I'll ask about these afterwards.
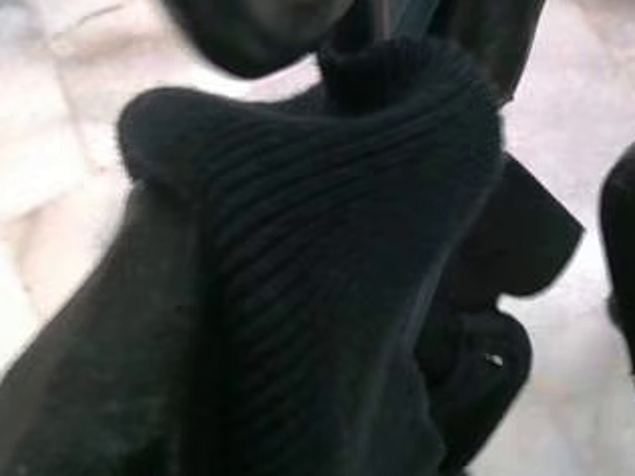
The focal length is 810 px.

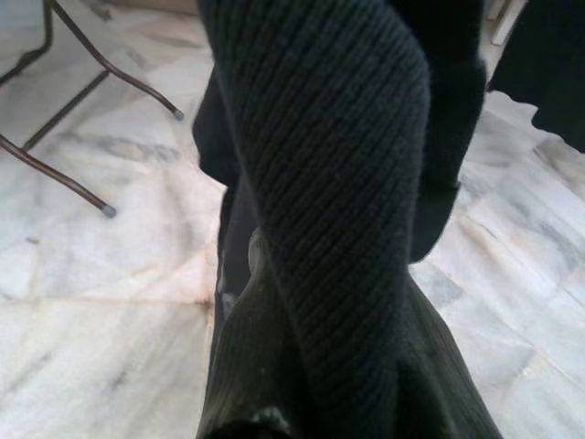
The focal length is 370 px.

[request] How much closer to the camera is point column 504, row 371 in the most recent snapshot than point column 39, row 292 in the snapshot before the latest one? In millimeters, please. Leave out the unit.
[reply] 150
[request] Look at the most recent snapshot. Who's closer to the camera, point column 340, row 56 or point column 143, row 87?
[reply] point column 340, row 56
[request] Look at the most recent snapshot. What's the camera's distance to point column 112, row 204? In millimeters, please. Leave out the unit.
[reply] 941
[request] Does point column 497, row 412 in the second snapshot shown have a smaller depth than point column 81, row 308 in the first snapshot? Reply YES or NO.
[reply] NO
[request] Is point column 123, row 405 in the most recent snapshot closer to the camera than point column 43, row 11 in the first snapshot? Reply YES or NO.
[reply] YES
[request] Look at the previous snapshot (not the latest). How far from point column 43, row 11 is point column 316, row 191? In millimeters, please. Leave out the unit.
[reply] 1034
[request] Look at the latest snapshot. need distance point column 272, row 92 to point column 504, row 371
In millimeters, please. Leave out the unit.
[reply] 893
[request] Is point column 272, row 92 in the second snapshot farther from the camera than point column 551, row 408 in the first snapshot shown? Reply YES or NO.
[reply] NO
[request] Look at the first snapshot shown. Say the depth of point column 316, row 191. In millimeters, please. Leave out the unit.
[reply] 68
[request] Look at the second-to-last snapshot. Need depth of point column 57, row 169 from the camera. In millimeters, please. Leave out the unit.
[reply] 947
